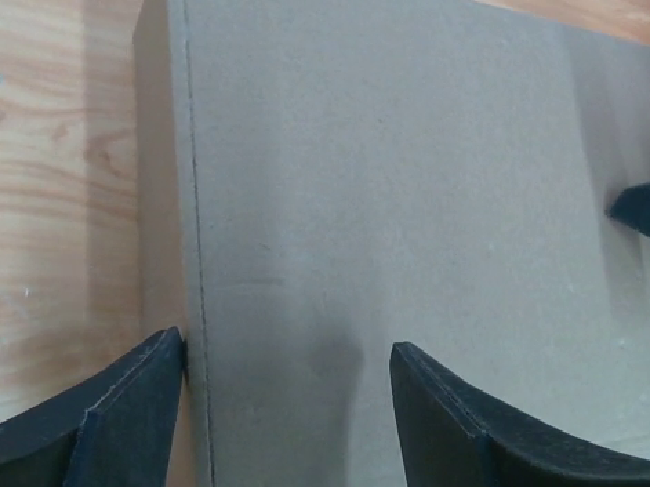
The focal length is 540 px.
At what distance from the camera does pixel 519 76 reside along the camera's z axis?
22.5 cm

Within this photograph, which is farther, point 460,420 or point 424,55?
point 424,55

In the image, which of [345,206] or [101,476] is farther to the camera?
[345,206]

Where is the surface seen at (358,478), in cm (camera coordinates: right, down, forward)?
(0.9, 6.6, 14.8)

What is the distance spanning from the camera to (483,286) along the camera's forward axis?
18.9 cm

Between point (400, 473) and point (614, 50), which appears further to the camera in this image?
point (614, 50)

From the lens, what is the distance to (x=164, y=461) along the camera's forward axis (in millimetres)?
124

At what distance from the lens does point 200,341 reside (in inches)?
5.49

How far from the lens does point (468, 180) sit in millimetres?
198

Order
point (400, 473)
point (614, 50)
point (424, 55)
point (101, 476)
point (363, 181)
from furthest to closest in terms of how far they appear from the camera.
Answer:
point (614, 50), point (424, 55), point (363, 181), point (400, 473), point (101, 476)

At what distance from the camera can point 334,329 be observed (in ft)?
0.52

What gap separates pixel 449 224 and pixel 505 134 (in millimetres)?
50

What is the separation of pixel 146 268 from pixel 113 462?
10.7 cm

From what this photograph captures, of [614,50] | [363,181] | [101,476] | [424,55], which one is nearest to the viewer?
[101,476]

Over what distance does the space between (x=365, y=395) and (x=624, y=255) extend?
136mm

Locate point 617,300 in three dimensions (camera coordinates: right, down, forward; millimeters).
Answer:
(116, 23, 219)

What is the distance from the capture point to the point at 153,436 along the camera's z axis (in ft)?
0.38

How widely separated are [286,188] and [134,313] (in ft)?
0.26

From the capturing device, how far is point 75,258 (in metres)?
0.19

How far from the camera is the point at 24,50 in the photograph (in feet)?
0.65

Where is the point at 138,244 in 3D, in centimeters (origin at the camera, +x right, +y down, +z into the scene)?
(-7.1, 0.0, 20.2)

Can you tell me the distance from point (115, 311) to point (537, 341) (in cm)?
15.3

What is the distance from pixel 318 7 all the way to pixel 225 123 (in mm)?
59
